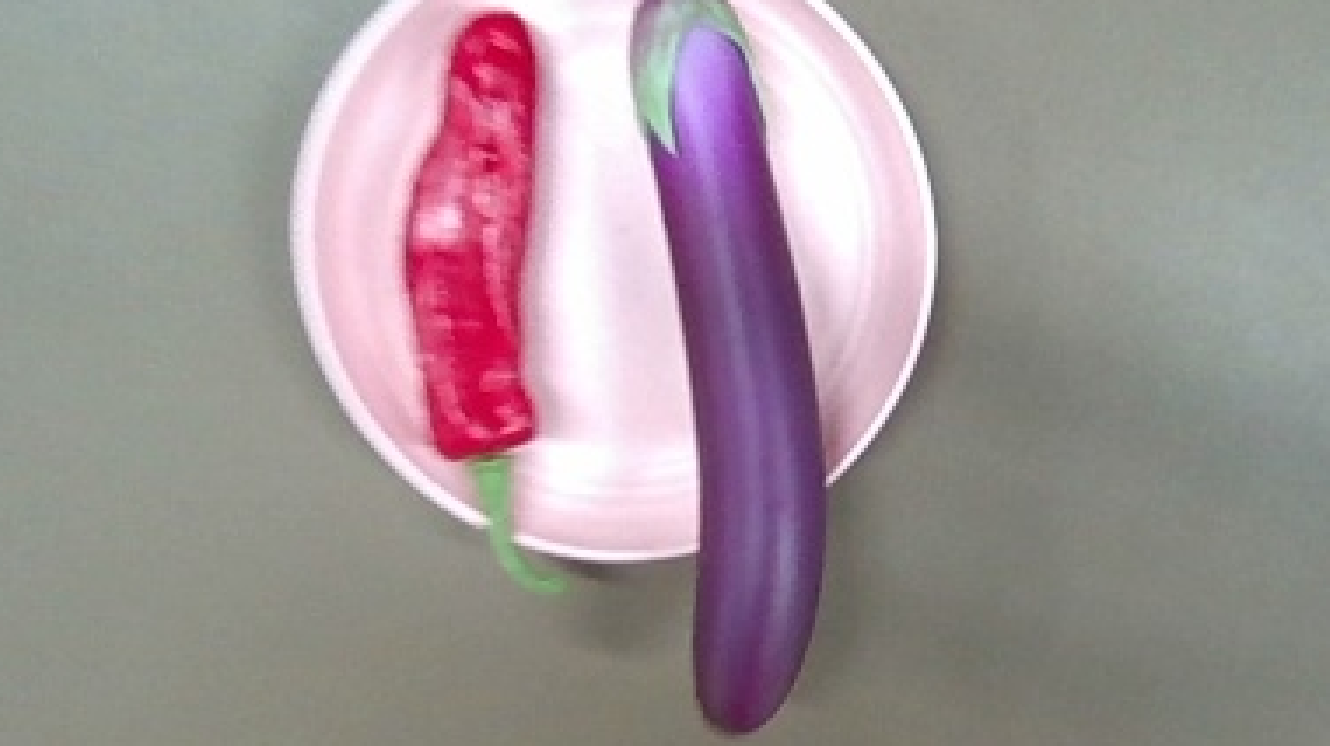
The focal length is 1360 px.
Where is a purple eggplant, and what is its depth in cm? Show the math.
Position in the image: (757, 415)
Endpoints: (682, 315), (801, 303)
Span in pixels = √((801 - 682)² + (315 - 303)²) = 120 px
Physical span ≈ 3.5 cm
Depth = focal length × physical span / span in pixels = 1360 × 3.5 / 120 = 39.7 cm
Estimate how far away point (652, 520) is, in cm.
46.3
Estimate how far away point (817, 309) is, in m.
0.452
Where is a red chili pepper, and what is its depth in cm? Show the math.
Position in the image: (477, 176)
Endpoints: (412, 306), (520, 301)
Span in pixels = √((520 - 412)² + (306 - 301)²) = 108 px
Physical span ≈ 3.2 cm
Depth = focal length × physical span / span in pixels = 1360 × 3.2 / 108 = 40.3 cm
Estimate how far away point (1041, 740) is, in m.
0.522
